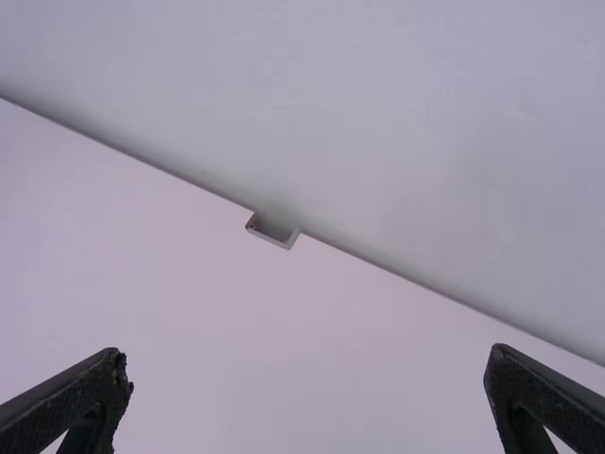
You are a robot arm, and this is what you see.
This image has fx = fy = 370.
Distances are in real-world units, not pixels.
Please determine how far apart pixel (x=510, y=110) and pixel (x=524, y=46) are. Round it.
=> 0.05 m
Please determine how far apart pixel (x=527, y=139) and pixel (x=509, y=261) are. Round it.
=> 0.15 m
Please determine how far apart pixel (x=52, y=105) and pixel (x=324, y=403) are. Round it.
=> 0.56 m
